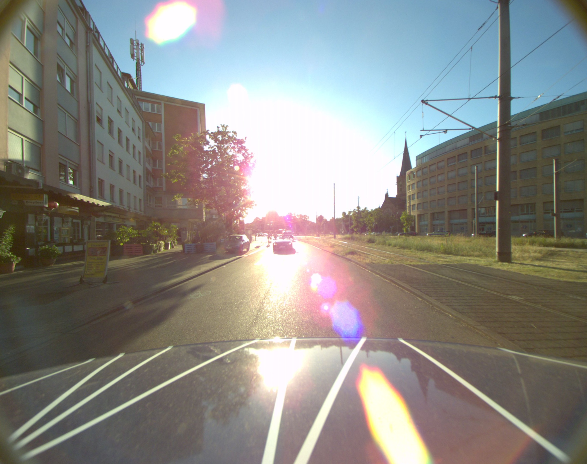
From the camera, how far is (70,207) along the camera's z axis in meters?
12.7

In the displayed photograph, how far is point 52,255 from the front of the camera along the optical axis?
10155mm

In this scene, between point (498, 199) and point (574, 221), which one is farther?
point (574, 221)

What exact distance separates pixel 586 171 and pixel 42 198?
6917 cm

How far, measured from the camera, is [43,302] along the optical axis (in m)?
5.33

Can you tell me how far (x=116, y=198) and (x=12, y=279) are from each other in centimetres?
1346

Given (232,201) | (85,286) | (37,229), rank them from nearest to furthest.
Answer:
1. (85,286)
2. (37,229)
3. (232,201)

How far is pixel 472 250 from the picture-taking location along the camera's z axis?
40.9 feet

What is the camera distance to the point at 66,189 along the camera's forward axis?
1257cm

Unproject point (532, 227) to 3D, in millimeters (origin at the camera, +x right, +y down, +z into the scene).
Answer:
(48513, -1352, 42022)

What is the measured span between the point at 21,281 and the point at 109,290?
4.57 metres

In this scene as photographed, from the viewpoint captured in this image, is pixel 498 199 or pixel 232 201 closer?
pixel 498 199

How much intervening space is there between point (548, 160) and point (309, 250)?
5438cm

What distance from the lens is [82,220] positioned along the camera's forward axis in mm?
13885

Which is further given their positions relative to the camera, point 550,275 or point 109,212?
point 109,212

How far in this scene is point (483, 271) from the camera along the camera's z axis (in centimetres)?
771

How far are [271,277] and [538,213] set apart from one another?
195 ft

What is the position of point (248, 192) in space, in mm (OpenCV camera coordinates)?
(-5134, -4636, 22707)

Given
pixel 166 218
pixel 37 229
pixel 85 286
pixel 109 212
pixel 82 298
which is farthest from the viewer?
pixel 166 218

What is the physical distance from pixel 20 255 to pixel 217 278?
32.3 feet

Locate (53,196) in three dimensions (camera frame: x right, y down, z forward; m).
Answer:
(-11.58, -1.83, 9.89)

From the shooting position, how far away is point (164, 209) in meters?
31.4

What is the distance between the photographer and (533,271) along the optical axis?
7637mm
